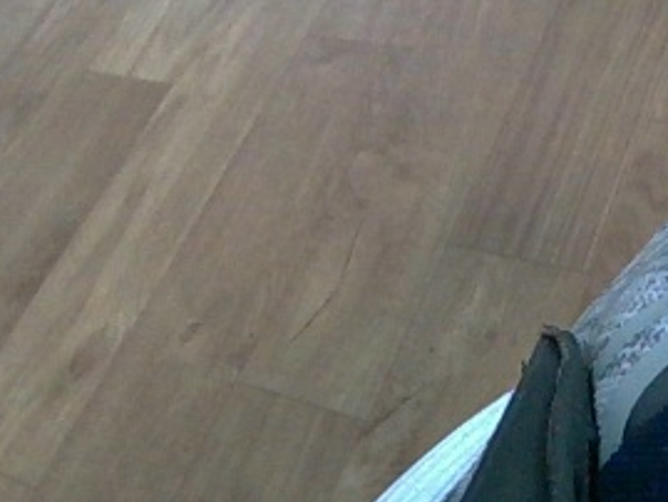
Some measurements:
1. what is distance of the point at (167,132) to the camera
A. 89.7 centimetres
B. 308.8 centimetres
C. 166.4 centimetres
A.
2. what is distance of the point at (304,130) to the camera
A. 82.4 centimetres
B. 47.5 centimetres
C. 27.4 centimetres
A.
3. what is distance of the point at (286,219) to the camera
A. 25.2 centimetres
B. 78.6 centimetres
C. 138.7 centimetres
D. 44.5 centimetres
B.
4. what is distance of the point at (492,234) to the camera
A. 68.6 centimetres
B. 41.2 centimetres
A.
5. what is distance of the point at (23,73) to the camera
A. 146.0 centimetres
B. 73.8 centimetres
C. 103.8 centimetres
C.
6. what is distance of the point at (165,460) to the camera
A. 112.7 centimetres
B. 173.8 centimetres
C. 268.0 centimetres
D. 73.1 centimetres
D.
